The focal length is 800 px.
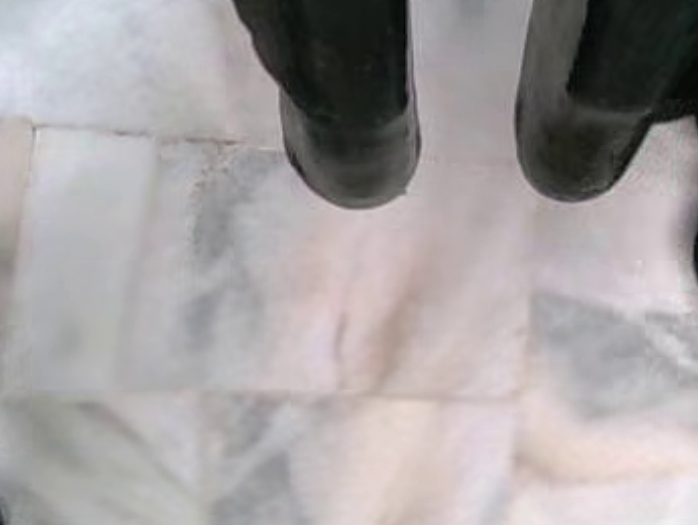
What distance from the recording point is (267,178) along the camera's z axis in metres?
0.78

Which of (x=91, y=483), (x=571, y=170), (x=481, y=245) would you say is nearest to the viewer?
(x=571, y=170)

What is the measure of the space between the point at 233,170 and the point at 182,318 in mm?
169

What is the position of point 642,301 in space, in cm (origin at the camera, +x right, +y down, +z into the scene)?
(31.1, 4.2, 82.7)

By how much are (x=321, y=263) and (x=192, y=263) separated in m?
0.13

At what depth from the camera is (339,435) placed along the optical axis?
897mm

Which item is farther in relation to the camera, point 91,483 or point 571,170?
point 91,483

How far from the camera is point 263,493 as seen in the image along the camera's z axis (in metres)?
0.93

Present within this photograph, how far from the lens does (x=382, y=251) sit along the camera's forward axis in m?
0.81

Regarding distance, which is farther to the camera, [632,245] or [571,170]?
[632,245]

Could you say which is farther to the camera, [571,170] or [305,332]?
[305,332]

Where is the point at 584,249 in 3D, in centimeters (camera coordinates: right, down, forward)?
(24.2, -1.3, 80.7)

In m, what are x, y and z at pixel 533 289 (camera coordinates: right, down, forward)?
(0.192, 0.028, 0.821)

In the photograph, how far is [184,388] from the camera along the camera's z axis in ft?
2.88

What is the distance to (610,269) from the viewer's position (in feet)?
2.67

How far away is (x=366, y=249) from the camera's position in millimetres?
809

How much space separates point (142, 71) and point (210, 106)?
0.07m

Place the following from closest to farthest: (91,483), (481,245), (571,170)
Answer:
1. (571,170)
2. (481,245)
3. (91,483)

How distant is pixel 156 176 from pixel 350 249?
0.652 feet

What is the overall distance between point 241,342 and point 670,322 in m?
0.46

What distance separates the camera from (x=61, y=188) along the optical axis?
2.599 ft

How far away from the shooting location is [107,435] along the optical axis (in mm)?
904

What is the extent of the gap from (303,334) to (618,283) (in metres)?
0.33
